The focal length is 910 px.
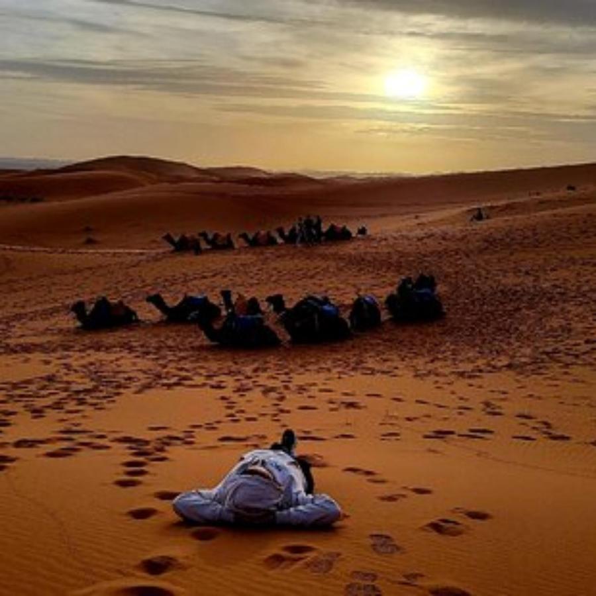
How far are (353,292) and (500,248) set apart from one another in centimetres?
632

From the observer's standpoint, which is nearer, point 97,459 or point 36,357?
point 97,459

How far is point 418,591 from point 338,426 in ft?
14.3

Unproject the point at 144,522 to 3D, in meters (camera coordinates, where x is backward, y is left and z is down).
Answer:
(-5.18, 0.88, 1.28)

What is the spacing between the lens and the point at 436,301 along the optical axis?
15766 mm

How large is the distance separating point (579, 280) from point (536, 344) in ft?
20.3

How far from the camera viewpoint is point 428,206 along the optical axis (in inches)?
2169

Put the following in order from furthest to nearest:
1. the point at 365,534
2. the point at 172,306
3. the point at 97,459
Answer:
the point at 172,306, the point at 97,459, the point at 365,534

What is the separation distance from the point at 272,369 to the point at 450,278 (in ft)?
29.9

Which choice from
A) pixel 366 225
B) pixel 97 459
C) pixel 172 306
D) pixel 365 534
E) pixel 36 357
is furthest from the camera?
pixel 366 225

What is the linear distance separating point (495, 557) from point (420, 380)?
255 inches

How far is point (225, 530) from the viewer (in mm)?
5051

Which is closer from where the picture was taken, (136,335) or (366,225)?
(136,335)

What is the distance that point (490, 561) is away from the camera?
472 centimetres

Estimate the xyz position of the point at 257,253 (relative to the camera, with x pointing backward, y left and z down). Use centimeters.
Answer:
(-2623, 116, -129)

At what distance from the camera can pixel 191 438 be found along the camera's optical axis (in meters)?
7.92

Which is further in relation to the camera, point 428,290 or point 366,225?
point 366,225

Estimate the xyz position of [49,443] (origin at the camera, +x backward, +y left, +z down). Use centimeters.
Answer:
(-750, 206, 120)

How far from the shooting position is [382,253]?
2470 cm

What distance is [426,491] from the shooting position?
6055 millimetres

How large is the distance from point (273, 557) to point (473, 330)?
10.8m

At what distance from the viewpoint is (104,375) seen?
11.8 m

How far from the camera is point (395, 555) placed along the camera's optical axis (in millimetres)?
4738
